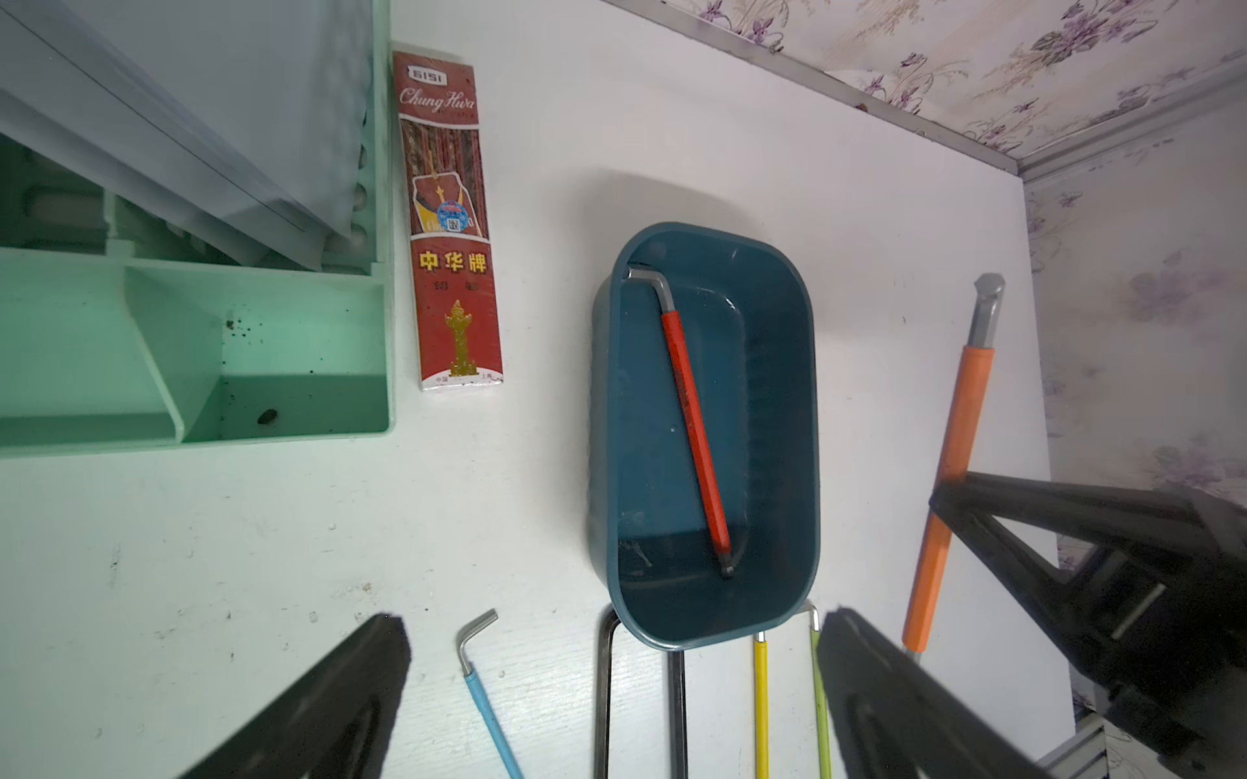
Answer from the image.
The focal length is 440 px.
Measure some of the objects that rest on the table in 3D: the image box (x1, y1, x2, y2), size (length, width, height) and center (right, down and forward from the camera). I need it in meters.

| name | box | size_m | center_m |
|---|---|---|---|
| dark blue plastic bin | [589, 223, 820, 650] | [0.249, 0.176, 0.065] | [0.050, 0.024, 0.316] |

